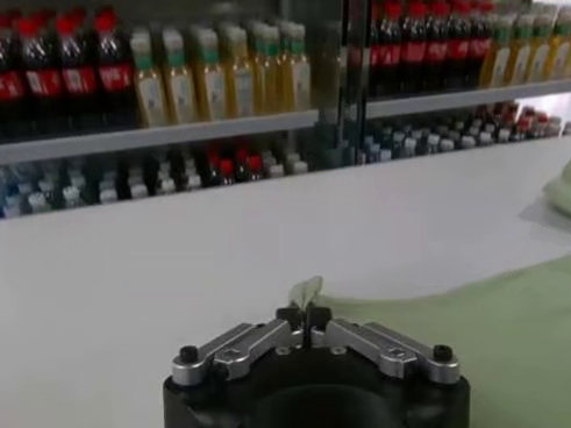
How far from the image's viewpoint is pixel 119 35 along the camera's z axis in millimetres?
833

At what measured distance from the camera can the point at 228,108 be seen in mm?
943

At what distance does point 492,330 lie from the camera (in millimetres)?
261

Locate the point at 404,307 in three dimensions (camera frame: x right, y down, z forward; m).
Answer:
(0.086, 0.068, 0.278)

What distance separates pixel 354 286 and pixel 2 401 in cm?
23.7

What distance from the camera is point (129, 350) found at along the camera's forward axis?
0.247 m

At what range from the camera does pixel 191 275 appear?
0.312 metres

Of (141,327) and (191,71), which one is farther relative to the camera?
(191,71)

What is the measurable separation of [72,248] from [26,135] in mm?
637

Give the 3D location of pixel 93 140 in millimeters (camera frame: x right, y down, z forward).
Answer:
(-429, -164, 847)

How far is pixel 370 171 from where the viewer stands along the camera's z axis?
18.89 inches

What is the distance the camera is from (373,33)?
971 millimetres

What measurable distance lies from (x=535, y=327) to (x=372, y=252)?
0.421ft

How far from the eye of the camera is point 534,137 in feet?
4.175

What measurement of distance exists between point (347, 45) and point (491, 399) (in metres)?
0.796

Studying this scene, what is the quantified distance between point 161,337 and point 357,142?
0.793 meters

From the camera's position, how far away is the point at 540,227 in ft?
1.203

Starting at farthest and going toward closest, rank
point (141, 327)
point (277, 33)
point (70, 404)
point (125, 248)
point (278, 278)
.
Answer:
point (277, 33) → point (125, 248) → point (278, 278) → point (141, 327) → point (70, 404)

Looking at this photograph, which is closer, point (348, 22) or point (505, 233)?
point (505, 233)

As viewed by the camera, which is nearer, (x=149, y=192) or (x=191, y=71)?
(x=191, y=71)

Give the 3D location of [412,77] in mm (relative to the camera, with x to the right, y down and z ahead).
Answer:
(351, -378, 1063)

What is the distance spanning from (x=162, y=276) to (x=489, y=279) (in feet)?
0.861

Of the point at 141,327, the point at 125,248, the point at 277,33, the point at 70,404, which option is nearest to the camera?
the point at 70,404
